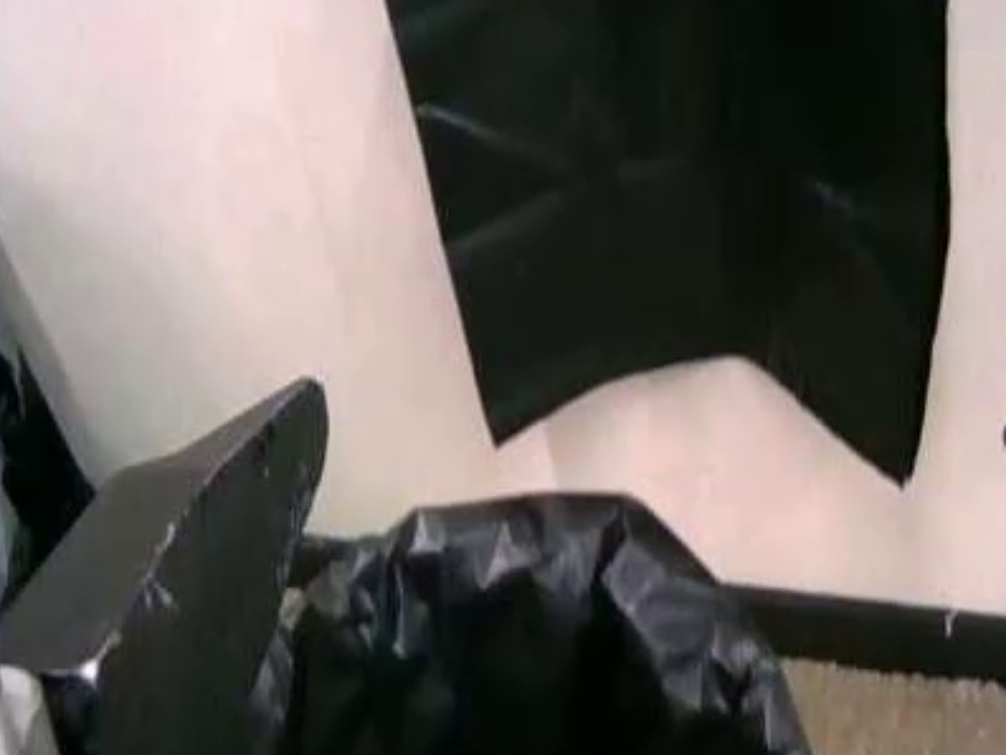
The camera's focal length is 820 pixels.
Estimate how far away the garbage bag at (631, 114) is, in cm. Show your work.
Real size ≈ 25.3 cm
Opposite edges: (414, 104), (943, 129)
Size in the image = √((943 - 414)² + (129 - 104)²) = 530 px
Depth = focal length × real size / size in the image = 820 × 25.3 / 530 = 39.1 cm
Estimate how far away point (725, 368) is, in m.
0.549
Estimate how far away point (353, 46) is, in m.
0.498
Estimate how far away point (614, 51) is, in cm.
43.6
